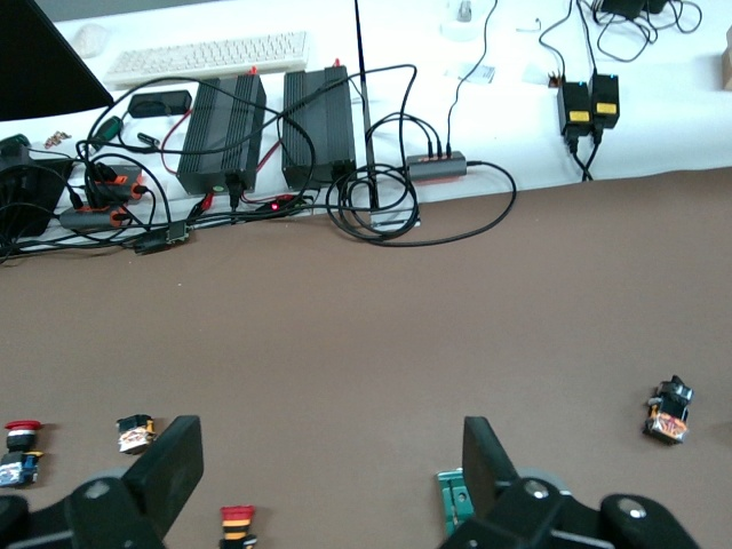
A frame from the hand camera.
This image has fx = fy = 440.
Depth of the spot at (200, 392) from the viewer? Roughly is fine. 60 cm
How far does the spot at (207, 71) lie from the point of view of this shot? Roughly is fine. 92 cm
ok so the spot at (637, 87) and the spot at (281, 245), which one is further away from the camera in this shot the spot at (637, 87)
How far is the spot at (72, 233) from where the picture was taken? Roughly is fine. 76 cm
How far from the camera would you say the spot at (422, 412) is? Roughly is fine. 57 cm
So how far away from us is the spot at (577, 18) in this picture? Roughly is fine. 93 cm
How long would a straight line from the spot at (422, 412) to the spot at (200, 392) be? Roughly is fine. 30 cm
